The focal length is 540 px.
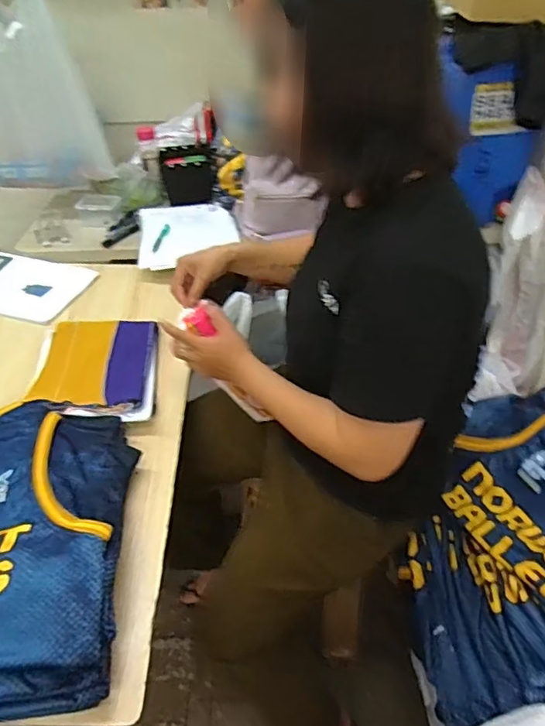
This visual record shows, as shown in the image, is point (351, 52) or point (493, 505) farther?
point (493, 505)

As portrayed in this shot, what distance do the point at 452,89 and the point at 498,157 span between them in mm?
185

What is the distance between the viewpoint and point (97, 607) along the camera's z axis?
0.60 metres

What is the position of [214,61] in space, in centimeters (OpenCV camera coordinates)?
(-16.7, -86.2, 155.4)

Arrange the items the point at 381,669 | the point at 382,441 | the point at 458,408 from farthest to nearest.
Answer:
1. the point at 381,669
2. the point at 458,408
3. the point at 382,441

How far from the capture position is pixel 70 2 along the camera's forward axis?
142.2 centimetres

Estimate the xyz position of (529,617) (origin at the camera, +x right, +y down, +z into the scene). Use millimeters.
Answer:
(358, 354, 758)

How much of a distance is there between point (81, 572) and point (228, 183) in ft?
3.48

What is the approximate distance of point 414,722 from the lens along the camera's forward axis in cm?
114.7

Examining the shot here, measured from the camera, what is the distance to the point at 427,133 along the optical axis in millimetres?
611

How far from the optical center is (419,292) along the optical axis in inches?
25.18

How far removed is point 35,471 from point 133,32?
1.31 m

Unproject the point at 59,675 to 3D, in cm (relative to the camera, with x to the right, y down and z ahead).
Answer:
(-22.4, 32.8, 57.1)

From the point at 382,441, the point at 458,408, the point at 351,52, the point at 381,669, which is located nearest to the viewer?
the point at 351,52

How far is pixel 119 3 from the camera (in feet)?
4.76

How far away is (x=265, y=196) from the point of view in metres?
1.28

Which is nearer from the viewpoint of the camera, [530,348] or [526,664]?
[526,664]

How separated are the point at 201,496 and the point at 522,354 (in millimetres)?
796

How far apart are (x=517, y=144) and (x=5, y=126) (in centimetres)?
115.3

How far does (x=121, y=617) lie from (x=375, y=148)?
0.65 metres

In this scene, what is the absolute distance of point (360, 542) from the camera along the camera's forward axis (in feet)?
2.76

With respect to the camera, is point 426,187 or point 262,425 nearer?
point 426,187

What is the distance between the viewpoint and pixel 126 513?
78.9 cm
